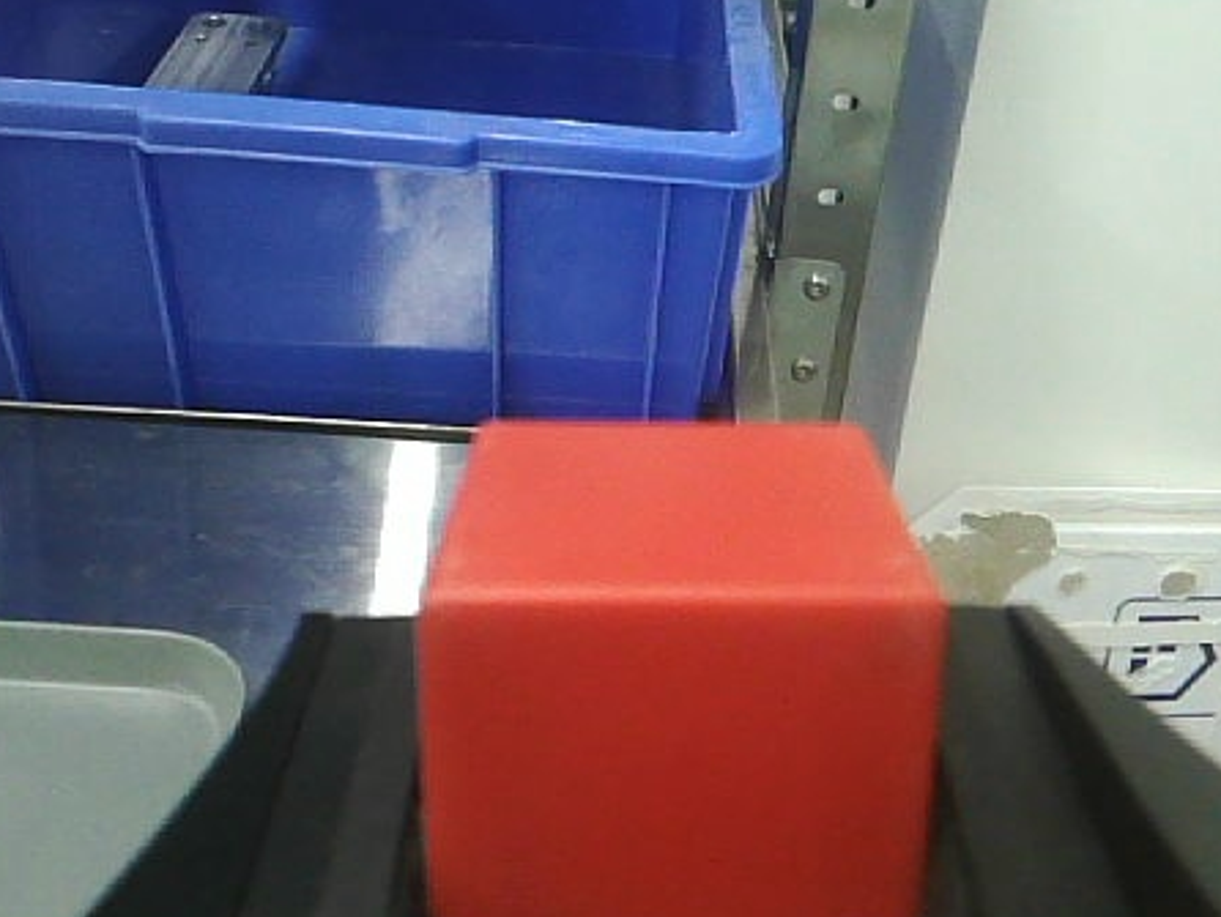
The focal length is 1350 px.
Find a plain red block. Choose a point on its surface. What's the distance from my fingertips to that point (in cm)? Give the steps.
Where the fingertips would meet: pixel (662, 670), depth ≈ 12.0 cm
Plain red block: pixel (680, 655), depth ≈ 8.0 cm
Forward = object depth - fingertip depth = 8.0 - 12.0 = -4.0 cm
Right of the fingertips ≈ 0.1 cm
Down from the fingertips ≈ -1.1 cm
Distance = sqrt(forward^2 + right^2 + down^2) = sqrt((-4.0)^2 + 0.1^2 + (-1.1)^2) = 4.1 cm
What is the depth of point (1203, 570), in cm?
88.4
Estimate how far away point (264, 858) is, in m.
0.079
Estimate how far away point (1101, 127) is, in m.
0.759
